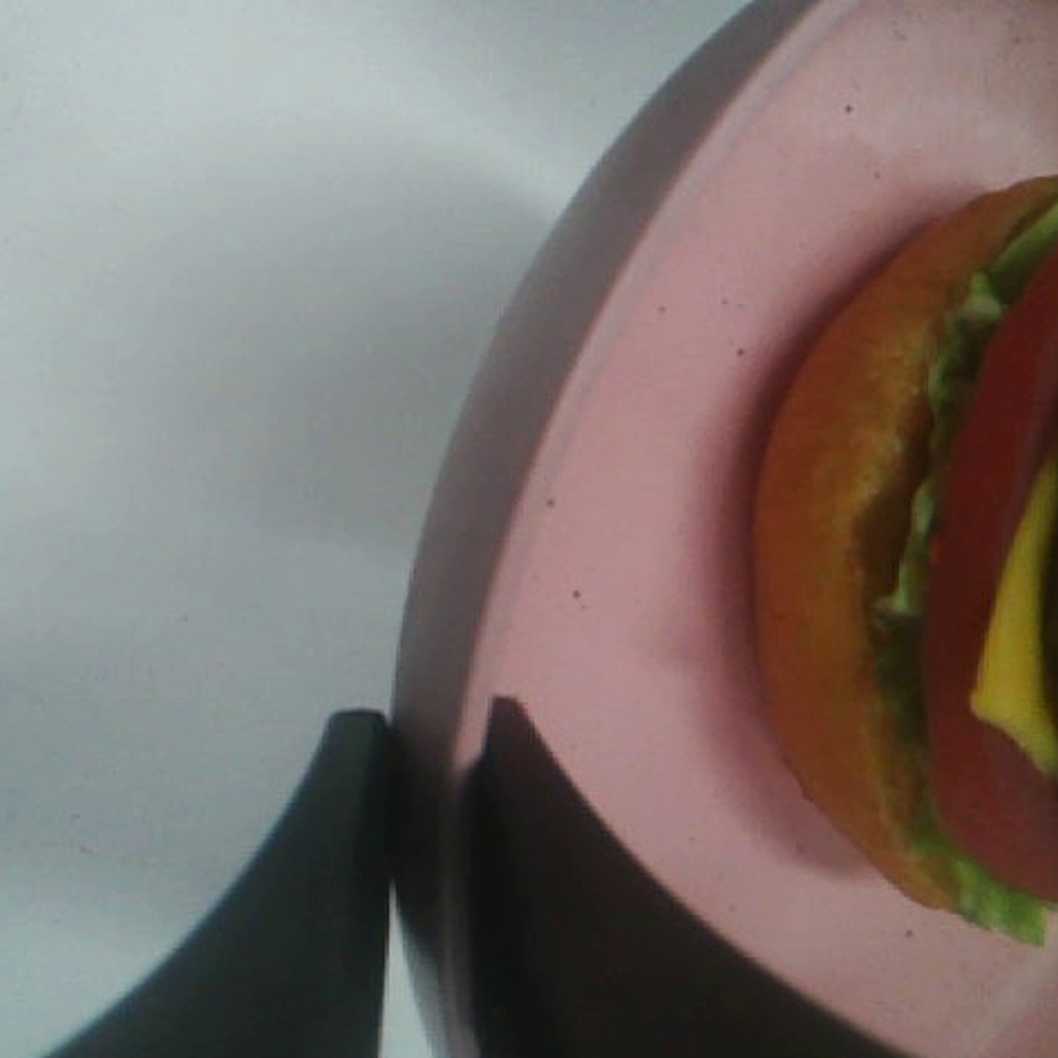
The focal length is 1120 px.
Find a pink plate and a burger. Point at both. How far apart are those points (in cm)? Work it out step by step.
Pink plate: pixel (584, 582), depth: about 12.8 cm
Burger: pixel (936, 546), depth: about 12.6 cm
Offset in the image plane: about 3.9 cm
Depth offset = 12.8 - 12.6 = 0.2 cm
Total distance = sqrt(offset in the image plane^2 + depth offset^2) = sqrt(3.9^2 + 0.2^2) = 3.9 cm
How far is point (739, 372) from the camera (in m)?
0.14
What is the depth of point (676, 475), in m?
0.13
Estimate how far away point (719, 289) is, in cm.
12.8
